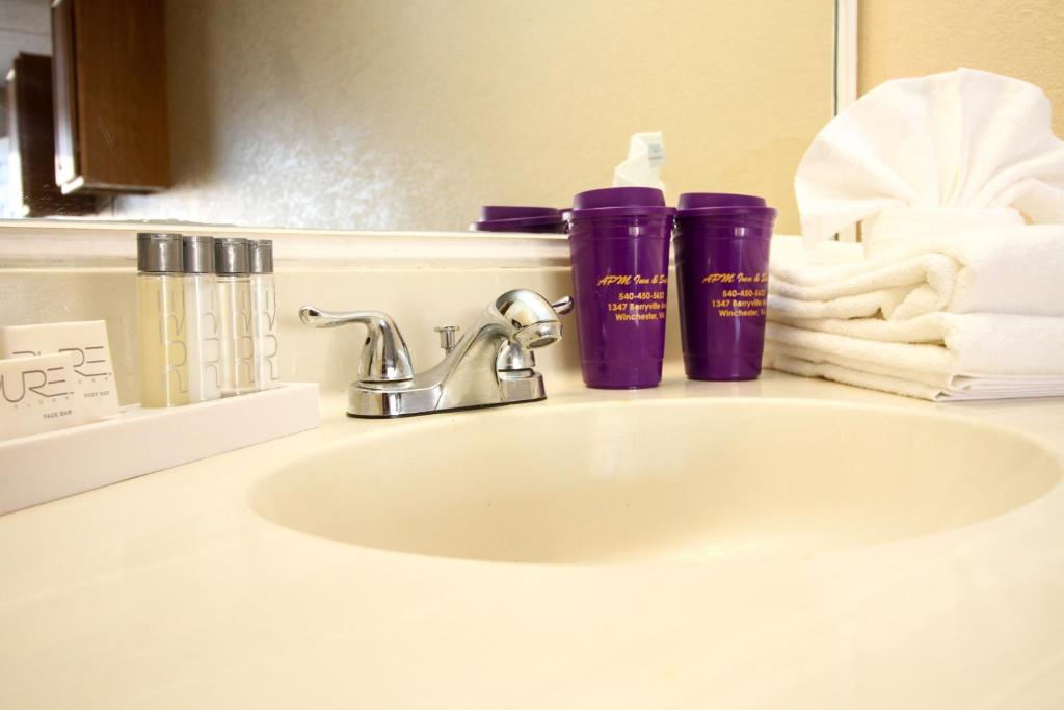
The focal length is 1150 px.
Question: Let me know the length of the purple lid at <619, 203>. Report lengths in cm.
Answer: 9.0 centimetres, roughly.

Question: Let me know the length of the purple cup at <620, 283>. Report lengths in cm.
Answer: 16.7 centimetres, roughly.

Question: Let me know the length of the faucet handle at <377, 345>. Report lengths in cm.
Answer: 9.5 centimetres, roughly.

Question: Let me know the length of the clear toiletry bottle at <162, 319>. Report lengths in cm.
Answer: 10.9 centimetres, roughly.

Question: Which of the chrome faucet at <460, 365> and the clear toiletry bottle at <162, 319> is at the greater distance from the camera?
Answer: The farther one is the chrome faucet.

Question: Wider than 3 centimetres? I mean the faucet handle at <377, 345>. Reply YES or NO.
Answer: YES.

